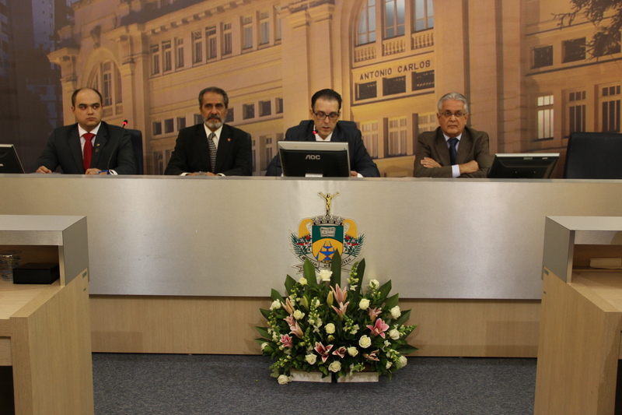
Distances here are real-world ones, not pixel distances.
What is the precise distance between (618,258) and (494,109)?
3.16 meters

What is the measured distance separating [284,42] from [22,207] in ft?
10.4

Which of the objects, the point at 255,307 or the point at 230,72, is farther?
the point at 230,72

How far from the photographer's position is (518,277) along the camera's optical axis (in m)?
2.05

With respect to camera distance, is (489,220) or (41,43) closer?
(489,220)

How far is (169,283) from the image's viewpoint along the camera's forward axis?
82.7 inches

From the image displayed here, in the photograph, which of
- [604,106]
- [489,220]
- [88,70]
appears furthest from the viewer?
[88,70]

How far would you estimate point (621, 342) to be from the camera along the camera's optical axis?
109cm

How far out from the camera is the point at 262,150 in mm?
4969

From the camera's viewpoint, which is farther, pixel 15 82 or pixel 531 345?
pixel 15 82

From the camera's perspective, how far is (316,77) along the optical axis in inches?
187

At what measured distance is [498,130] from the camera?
4.44 m

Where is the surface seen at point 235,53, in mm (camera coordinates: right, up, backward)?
(-688, 1398, -4891)

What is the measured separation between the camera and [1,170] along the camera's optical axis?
260 cm

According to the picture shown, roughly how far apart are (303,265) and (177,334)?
24.0 inches

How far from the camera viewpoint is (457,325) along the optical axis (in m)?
2.15

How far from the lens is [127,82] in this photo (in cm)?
506

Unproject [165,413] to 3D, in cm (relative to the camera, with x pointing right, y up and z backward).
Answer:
(-47, -67, -175)

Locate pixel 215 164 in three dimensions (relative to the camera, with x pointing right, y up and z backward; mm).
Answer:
(-644, 289, -3641)

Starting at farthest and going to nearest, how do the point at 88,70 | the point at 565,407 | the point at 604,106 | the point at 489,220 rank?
1. the point at 88,70
2. the point at 604,106
3. the point at 489,220
4. the point at 565,407

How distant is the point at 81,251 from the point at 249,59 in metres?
3.73

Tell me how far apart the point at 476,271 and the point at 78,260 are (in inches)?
55.2

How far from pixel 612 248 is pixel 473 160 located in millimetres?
1771
